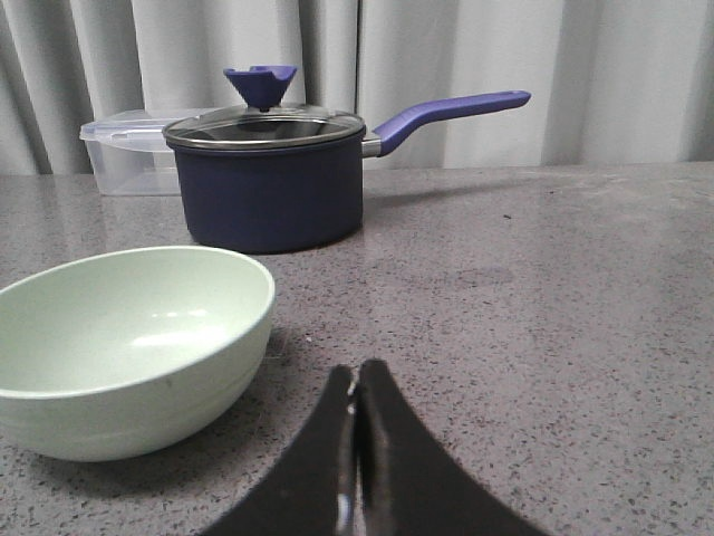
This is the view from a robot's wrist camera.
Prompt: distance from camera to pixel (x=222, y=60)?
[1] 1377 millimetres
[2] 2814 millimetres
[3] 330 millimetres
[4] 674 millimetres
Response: 4

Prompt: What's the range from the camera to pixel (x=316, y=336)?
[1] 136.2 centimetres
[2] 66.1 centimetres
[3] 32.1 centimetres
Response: 3

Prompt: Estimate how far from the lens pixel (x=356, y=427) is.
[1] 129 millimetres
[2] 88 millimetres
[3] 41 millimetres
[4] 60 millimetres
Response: 2

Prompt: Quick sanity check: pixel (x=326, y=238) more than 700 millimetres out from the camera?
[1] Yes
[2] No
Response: 2

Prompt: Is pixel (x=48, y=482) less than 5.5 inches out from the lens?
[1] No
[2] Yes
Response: 1

